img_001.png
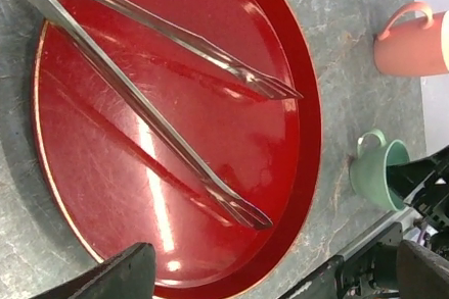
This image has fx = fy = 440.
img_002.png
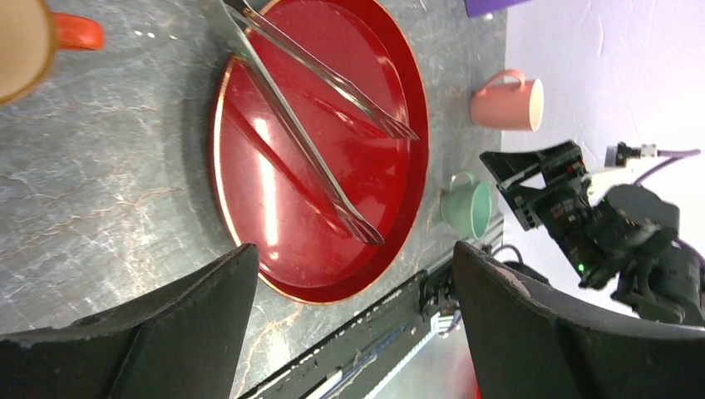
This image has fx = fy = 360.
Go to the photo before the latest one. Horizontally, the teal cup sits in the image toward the right.
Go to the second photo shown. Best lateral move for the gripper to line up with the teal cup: right.
